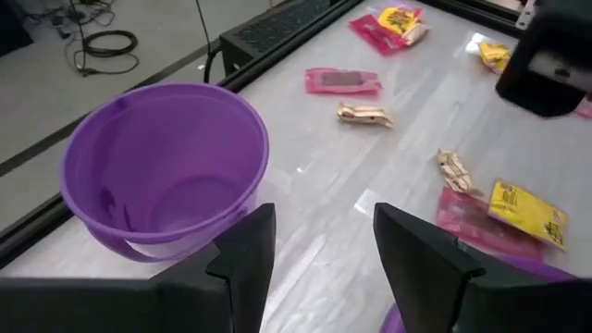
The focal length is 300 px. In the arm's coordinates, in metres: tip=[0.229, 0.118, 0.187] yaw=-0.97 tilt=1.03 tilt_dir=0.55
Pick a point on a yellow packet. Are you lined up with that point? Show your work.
Yellow packet: at (519, 208)
Where the gripper would land if lowered vertically: (292, 330)
Error right in the image: about 0.251 m
Error up in the image: about 0.120 m
Image right, in the arm's axes = (cos(yaw), sin(yaw)) = (cos(-0.97), sin(-0.97)) = (0.565, -0.825)
Image up, in the arm's axes = (-sin(yaw), cos(yaw)) = (0.825, 0.565)
Move = error right * image right + error up * image up = 0.251 * (0.565, -0.825) + 0.120 * (0.825, 0.565) = (0.241, -0.139) m
Target = tip + move = (0.229, 0.118) + (0.241, -0.139) = (0.470, -0.021) m
Distance to move = sqrt(0.241^2 + (-0.139)^2) = 0.278 m
Lined up (within 0.02 m)? 0.278 >= 0.02, so no
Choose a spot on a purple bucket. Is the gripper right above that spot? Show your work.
Purple bucket: at (167, 152)
Where the gripper would land if lowered vertically: (292, 330)
Error right in the image: about -0.129 m
Error up in the image: about 0.146 m
Image right, in the arm's axes = (cos(yaw), sin(yaw)) = (cos(-0.97), sin(-0.97)) = (0.565, -0.825)
Image up, in the arm's axes = (-sin(yaw), cos(yaw)) = (0.825, 0.565)
Move = error right * image right + error up * image up = -0.129 * (0.565, -0.825) + 0.146 * (0.825, 0.565) = (0.048, 0.189) m
Target = tip + move = (0.229, 0.118) + (0.048, 0.189) = (0.277, 0.307) m
Distance to move = sqrt(0.048^2 + 0.189^2) = 0.195 m
Lined up (within 0.02 m)? 0.195 >= 0.02, so no
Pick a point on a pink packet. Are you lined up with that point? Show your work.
Pink packet: at (463, 218)
Where the gripper would land if lowered vertically: (292, 330)
Error right in the image: about 0.189 m
Error up in the image: about 0.111 m
Image right, in the arm's axes = (cos(yaw), sin(yaw)) = (cos(-0.97), sin(-0.97)) = (0.565, -0.825)
Image up, in the arm's axes = (-sin(yaw), cos(yaw)) = (0.825, 0.565)
Move = error right * image right + error up * image up = 0.189 * (0.565, -0.825) + 0.111 * (0.825, 0.565) = (0.198, -0.093) m
Target = tip + move = (0.229, 0.118) + (0.198, -0.093) = (0.427, 0.025) m
Distance to move = sqrt(0.198^2 + (-0.093)^2) = 0.219 m
Lined up (within 0.02 m)? 0.219 >= 0.02, so no
